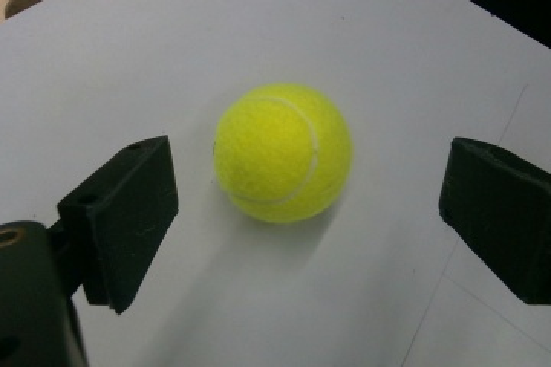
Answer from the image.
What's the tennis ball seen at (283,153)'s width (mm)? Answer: 62 mm
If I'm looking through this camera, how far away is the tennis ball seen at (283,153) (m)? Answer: 0.13 m
